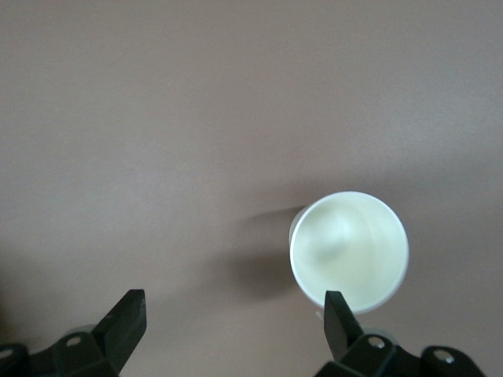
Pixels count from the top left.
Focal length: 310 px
claw tip to the white cup seen at (348, 239) distance: 123 millimeters.
